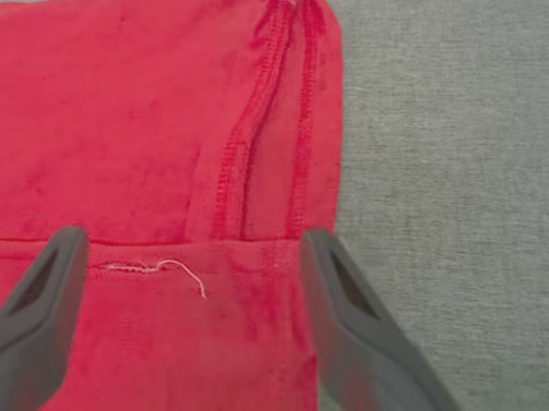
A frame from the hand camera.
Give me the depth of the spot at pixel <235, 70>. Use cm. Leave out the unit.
23.7
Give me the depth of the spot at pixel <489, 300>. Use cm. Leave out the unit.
18.9
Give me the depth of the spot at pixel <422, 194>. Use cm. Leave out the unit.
20.9
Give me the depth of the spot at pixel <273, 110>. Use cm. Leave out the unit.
22.5
